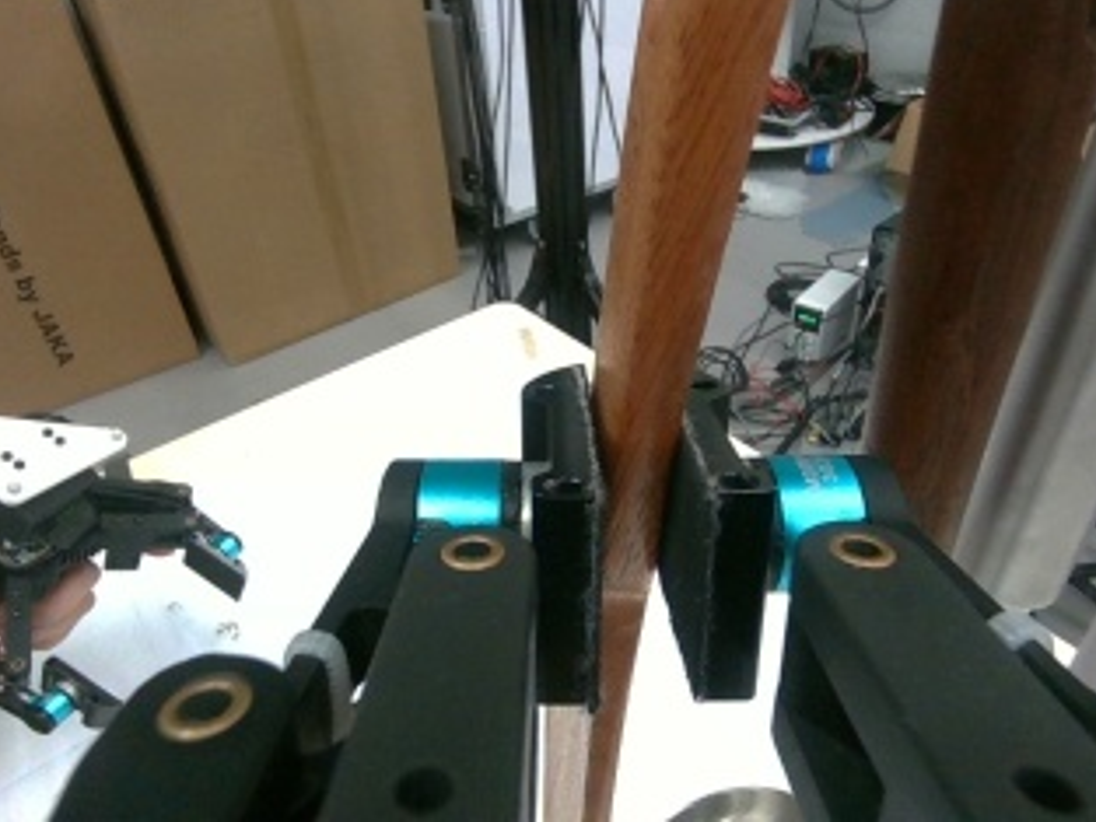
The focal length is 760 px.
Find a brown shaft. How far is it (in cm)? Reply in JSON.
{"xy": [1027, 36], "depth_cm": 8.0}
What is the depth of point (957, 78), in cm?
8.6
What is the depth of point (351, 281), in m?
2.213
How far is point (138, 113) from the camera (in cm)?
169.1
